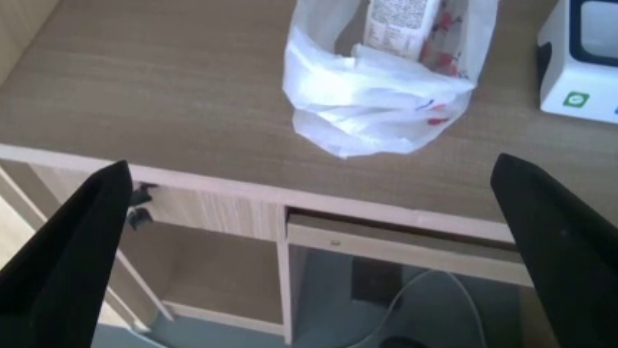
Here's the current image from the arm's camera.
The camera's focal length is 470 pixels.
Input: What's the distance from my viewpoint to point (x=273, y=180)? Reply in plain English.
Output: Looks like 39.5 cm.
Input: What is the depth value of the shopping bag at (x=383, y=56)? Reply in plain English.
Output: 35.5 cm, roughly.
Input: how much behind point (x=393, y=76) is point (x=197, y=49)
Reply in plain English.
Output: Something like 12.6 cm.
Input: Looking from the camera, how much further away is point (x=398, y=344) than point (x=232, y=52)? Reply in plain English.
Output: By about 47.7 cm.
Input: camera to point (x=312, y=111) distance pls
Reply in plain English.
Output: Roughly 37.7 cm from the viewpoint.
